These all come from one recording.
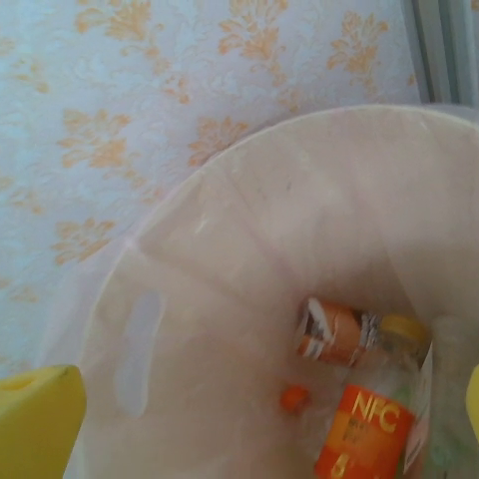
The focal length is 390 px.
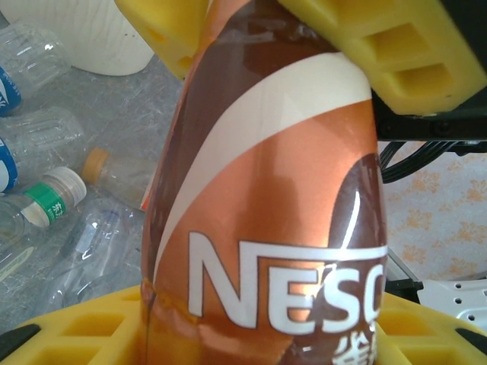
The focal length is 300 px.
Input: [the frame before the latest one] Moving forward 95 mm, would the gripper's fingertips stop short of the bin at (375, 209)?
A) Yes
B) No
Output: A
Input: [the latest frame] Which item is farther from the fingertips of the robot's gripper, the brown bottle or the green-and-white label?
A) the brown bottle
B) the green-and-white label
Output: B
